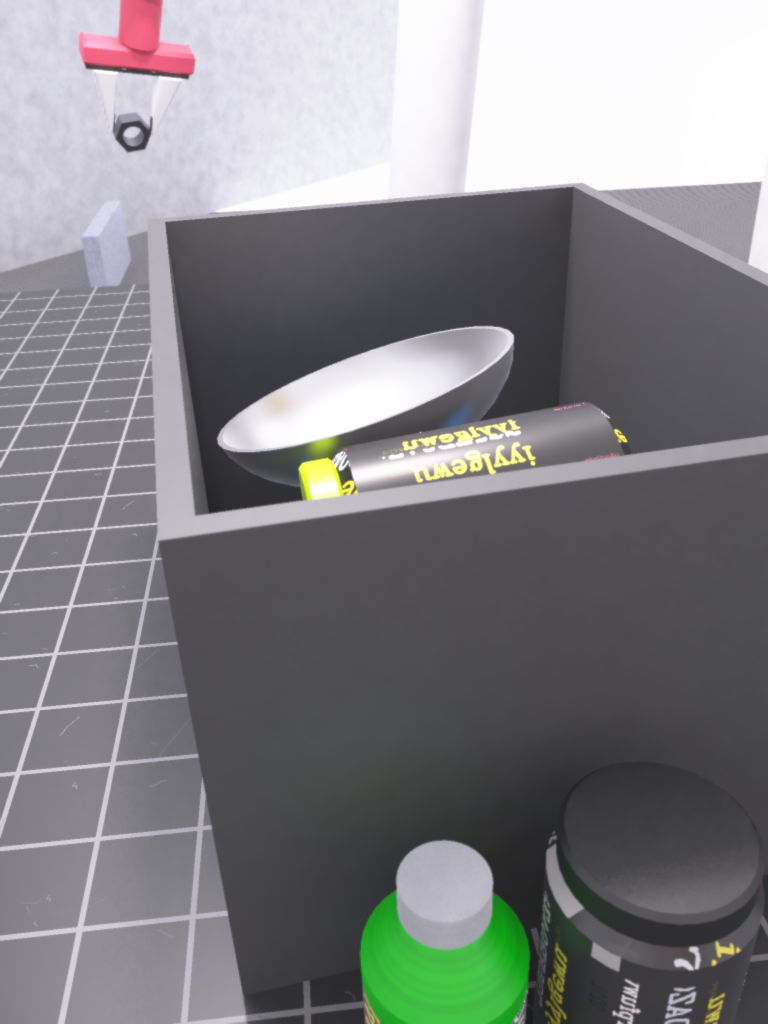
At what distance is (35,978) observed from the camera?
390mm

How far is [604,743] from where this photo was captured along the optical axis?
0.353 m

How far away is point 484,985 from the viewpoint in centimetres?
28.8

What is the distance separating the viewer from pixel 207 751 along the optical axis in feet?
1.021

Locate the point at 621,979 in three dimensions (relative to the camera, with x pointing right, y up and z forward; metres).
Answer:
(0.074, -0.145, 0.290)

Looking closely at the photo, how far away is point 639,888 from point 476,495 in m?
0.129

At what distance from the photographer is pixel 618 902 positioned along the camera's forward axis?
0.918 ft

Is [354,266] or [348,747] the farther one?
[354,266]

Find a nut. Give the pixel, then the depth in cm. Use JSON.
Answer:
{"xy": [136, 141], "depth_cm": 116.2}

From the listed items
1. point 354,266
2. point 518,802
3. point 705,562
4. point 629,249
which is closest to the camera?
point 705,562

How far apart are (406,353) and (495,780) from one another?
11.63 inches

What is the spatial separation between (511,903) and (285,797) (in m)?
0.123

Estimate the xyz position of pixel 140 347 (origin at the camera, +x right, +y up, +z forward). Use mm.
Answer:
(-268, 181, 1027)

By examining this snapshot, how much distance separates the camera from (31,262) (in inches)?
157.70

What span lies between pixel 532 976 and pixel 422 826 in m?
0.090

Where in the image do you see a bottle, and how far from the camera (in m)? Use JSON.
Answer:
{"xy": [444, 945], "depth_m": 0.284}

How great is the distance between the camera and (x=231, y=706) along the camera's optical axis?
0.304m

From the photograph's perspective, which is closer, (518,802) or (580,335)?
(518,802)

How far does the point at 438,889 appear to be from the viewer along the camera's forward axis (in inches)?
11.35
